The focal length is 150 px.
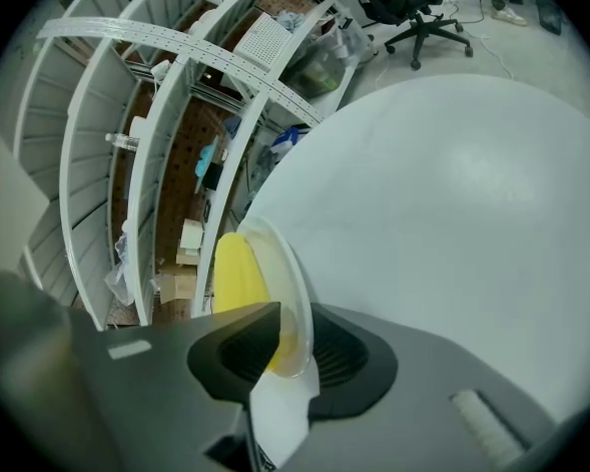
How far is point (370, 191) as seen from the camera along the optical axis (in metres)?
0.087

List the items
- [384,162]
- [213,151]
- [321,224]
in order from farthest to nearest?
[213,151]
[321,224]
[384,162]

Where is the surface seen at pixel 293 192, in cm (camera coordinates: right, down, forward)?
(-0.1, -4.1, 14.1)

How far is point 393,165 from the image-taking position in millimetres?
75

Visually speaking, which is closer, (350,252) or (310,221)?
(350,252)

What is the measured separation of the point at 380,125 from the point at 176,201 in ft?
4.773

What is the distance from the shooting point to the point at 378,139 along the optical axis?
81 mm

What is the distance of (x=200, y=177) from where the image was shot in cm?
68.9

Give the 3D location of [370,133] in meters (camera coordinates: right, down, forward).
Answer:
(0.052, -0.070, 0.086)

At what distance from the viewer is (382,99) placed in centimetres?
7.7

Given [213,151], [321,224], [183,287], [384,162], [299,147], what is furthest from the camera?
[183,287]

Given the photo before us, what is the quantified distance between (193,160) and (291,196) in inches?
51.17

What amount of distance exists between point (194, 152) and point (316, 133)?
4.257 ft

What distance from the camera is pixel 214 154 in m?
0.680

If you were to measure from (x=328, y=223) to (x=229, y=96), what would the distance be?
134.0cm

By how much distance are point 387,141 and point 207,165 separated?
791mm

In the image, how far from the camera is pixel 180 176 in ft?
3.277

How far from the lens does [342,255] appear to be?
0.356 feet

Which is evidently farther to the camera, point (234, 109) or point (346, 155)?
point (234, 109)

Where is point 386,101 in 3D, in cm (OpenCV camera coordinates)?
(6.5, -9.5, 7.5)

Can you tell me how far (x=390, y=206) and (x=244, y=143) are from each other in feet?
2.528

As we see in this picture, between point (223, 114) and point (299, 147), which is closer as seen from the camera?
point (299, 147)

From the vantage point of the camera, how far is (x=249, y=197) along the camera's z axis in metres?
1.236
